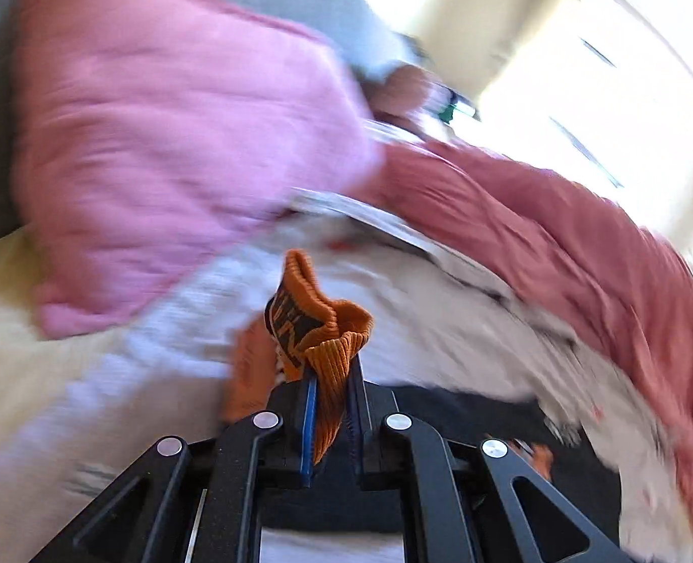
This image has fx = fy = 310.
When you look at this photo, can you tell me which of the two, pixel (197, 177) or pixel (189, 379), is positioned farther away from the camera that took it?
pixel (197, 177)

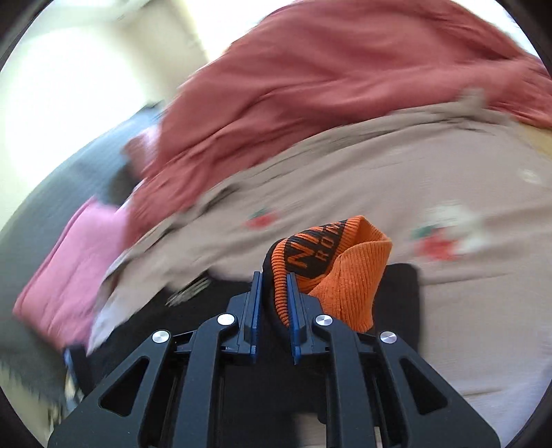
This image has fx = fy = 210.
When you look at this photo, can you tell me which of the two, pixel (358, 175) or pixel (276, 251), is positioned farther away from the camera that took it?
pixel (358, 175)

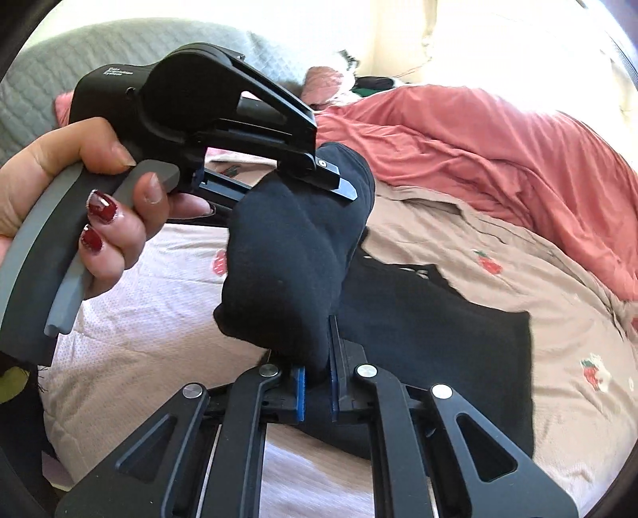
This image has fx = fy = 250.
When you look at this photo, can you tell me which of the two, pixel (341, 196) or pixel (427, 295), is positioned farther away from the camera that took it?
pixel (427, 295)

